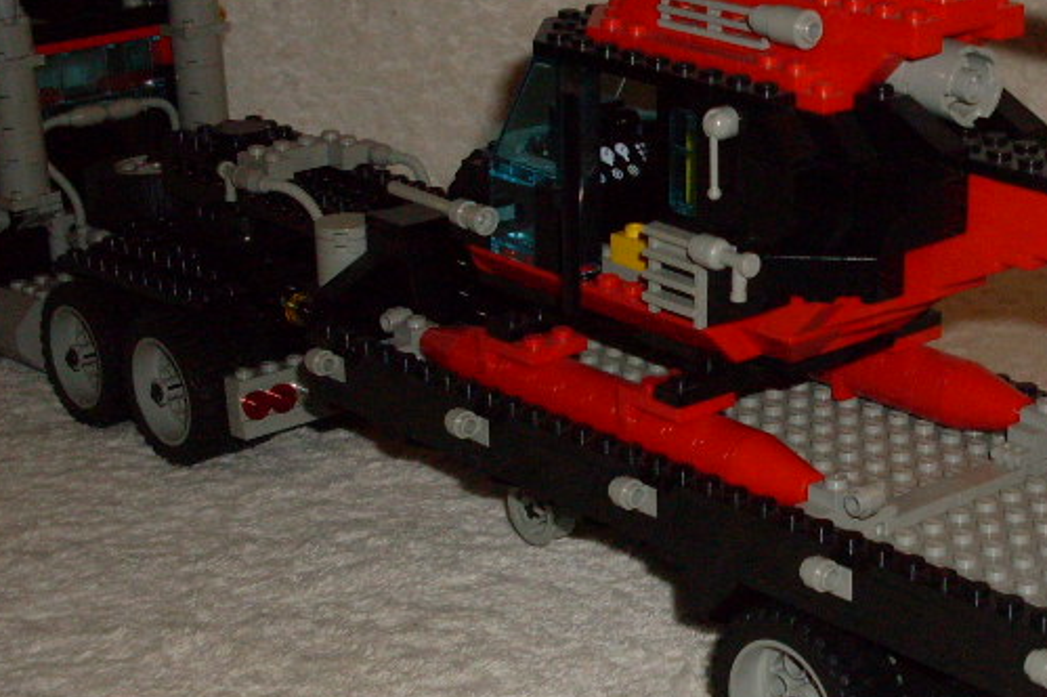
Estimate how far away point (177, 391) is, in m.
0.641
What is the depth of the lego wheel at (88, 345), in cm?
67.6
